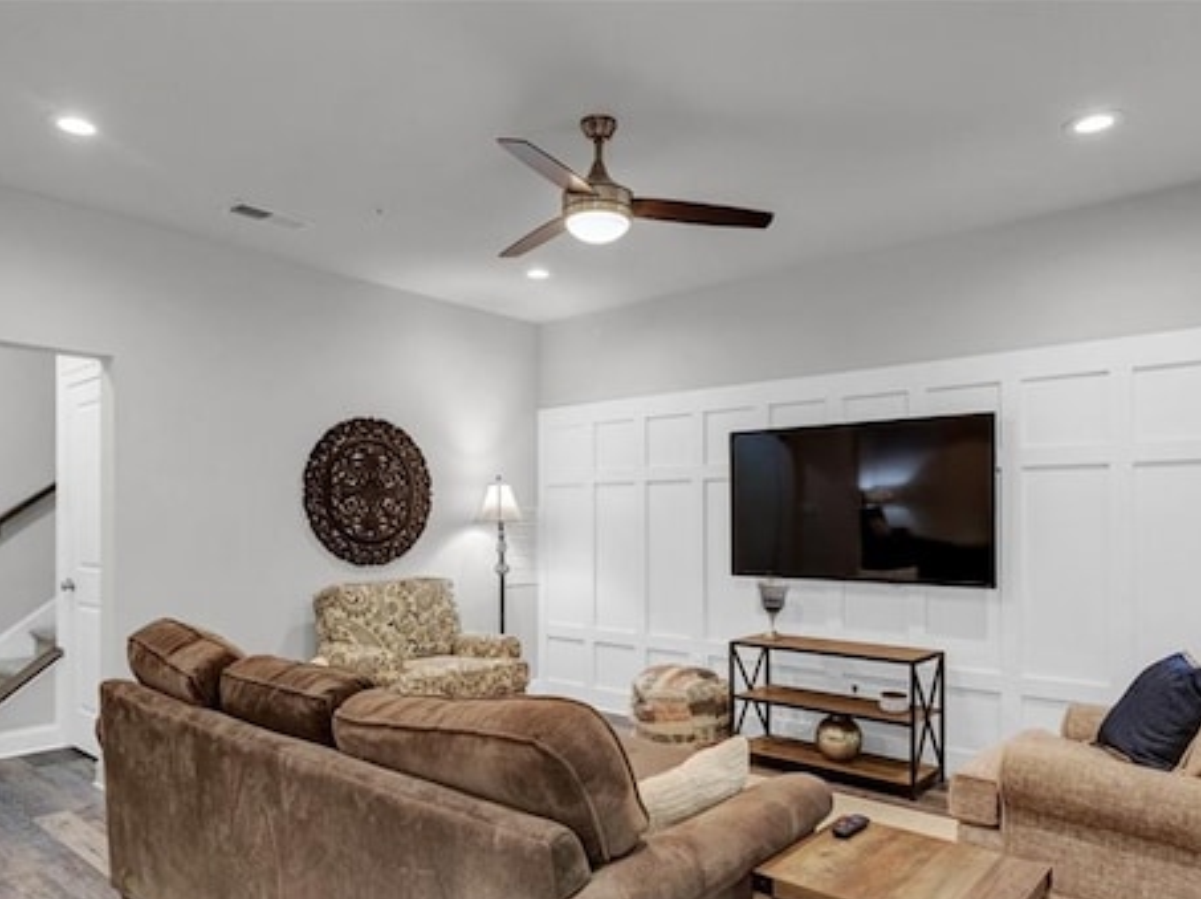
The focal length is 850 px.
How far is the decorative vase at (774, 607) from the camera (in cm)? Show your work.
Edges: (765, 578), (776, 635)
Real size: about 32.6 cm
Apparent size = sqrt((776 - 765)^2 + (635 - 578)^2) = 58 px
Distance from the camera = focal length * real size / apparent size = 850 * 32.6 / 58 = 477.8 cm
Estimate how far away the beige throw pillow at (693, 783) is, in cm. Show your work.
Edges: (643, 807), (749, 756)
Real size: about 26.9 cm
Apparent size = sqrt((749 - 643)^2 + (807 - 756)^2) = 118 px
Distance from the camera = focal length * real size / apparent size = 850 * 26.9 / 118 = 193.8 cm
